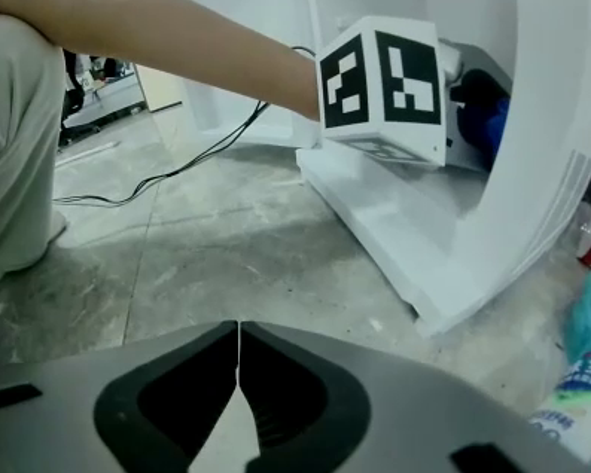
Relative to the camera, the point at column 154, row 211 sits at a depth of 34 centimetres.
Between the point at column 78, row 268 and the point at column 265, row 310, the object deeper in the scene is the point at column 78, row 268.
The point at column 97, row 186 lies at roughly 46 centimetres from the camera.
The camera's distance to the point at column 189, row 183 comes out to 41 centimetres.
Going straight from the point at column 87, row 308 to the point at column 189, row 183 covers 30 centimetres.
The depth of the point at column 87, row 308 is 20 centimetres.
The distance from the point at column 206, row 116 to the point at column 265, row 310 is 43 centimetres.
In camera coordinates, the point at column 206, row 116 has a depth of 42 centimetres.
